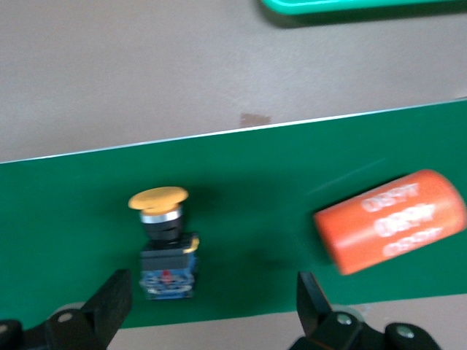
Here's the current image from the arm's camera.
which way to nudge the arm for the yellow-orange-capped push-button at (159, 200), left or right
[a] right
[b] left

b

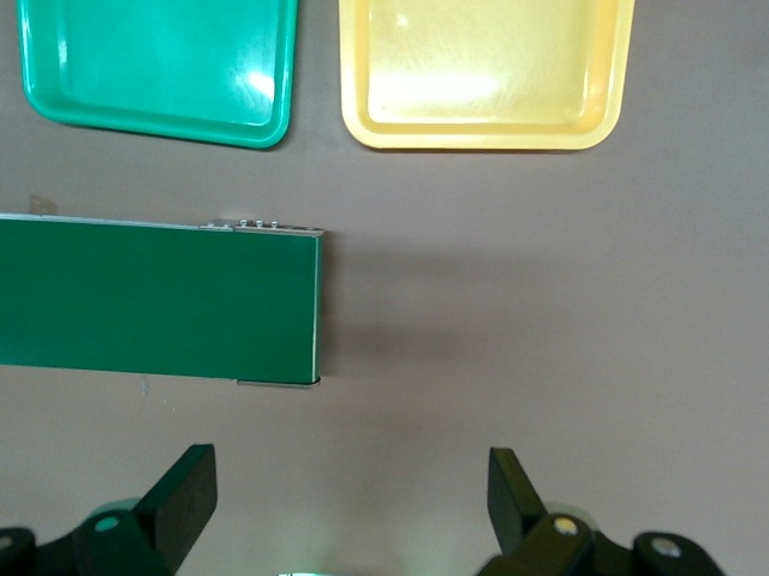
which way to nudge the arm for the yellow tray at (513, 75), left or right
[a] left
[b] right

b

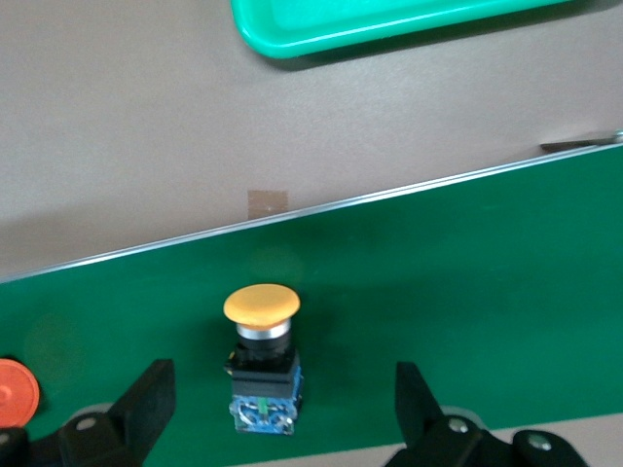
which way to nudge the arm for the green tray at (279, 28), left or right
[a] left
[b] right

a

